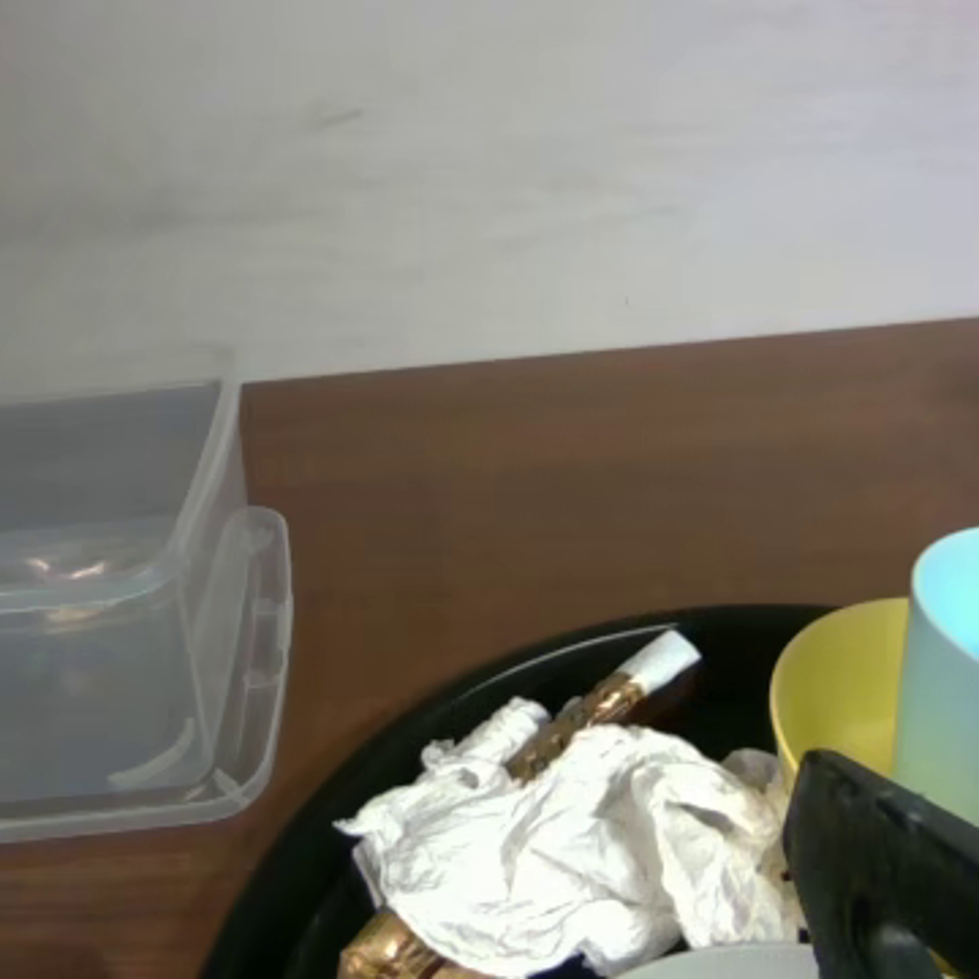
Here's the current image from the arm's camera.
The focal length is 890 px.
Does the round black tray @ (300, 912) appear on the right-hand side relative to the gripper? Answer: No
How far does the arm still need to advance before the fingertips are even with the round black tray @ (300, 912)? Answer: About 10.5 cm
